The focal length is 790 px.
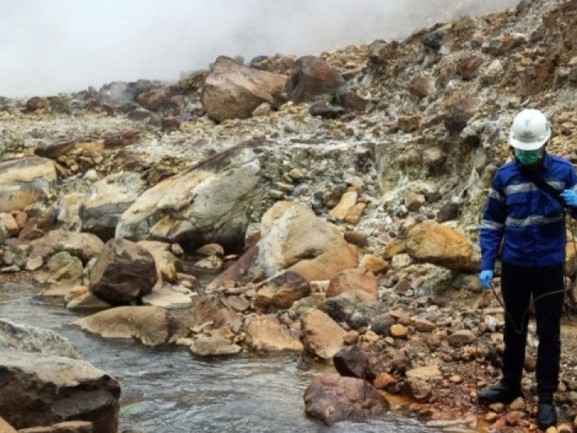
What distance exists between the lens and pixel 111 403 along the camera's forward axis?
4.04 m

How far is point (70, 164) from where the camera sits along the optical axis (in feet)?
38.7

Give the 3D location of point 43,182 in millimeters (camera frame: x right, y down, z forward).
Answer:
(-3481, -482, 11340)

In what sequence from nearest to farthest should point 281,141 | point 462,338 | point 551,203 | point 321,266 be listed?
point 551,203 → point 462,338 → point 321,266 → point 281,141

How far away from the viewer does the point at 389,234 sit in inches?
314

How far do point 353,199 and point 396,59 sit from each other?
409 cm

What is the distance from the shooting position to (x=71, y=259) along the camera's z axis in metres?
8.63

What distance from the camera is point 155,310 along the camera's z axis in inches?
253

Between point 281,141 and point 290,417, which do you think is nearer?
point 290,417

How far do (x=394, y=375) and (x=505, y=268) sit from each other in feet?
3.60

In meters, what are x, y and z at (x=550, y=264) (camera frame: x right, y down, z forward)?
(1.42, 0.26, 4.28)

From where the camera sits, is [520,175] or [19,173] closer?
[520,175]

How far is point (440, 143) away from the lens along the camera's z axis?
8613mm

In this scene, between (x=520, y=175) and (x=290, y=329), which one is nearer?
(x=520, y=175)

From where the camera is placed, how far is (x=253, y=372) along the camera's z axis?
553cm

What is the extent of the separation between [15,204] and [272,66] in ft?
18.4

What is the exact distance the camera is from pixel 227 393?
16.9ft

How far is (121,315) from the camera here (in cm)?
647

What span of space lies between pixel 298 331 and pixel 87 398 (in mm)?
2448

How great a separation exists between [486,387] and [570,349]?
0.69m

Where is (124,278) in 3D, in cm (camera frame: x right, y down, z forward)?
(-147, 55, 718)

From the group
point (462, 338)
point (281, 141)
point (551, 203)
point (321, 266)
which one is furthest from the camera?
point (281, 141)

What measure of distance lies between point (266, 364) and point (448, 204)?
287 cm
